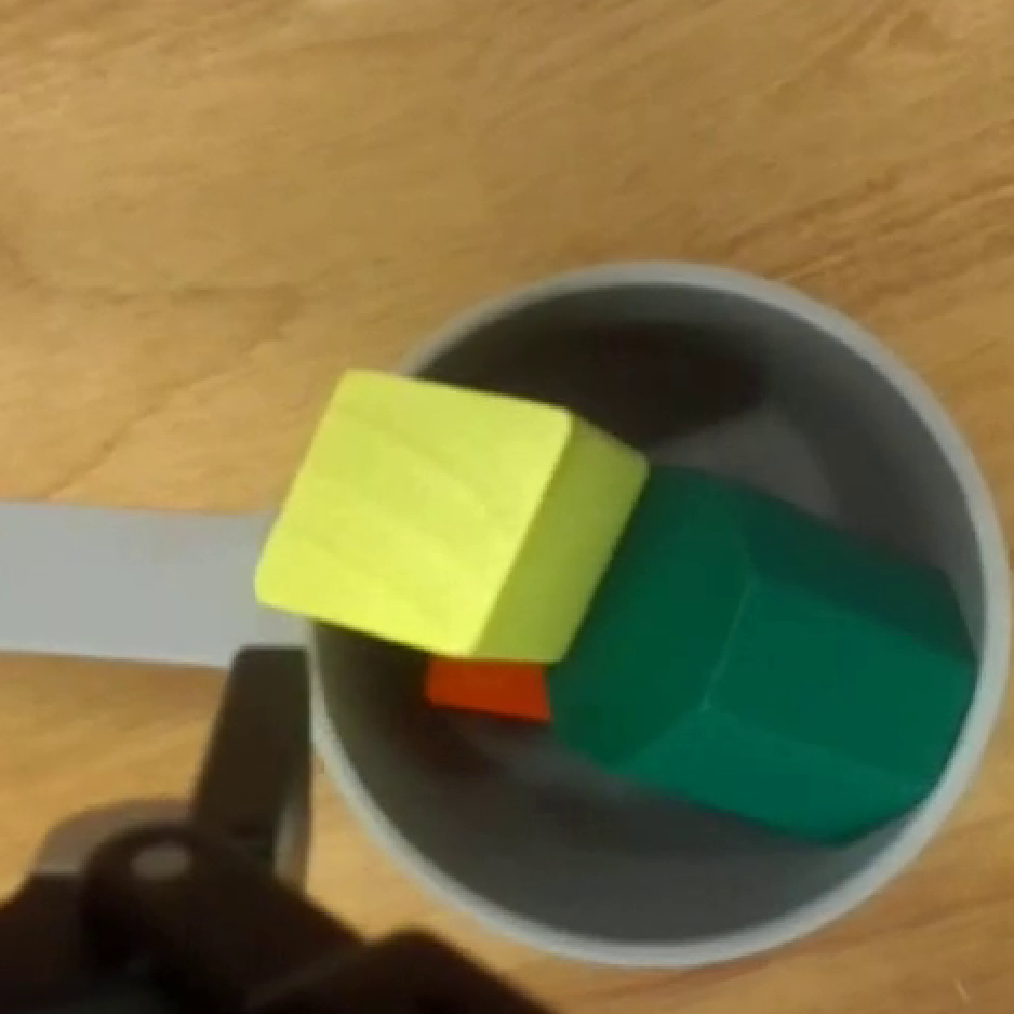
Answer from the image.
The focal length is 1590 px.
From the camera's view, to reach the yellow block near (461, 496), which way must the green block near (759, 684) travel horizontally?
left
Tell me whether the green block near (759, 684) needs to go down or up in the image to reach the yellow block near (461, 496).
up
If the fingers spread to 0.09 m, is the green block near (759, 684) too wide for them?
No
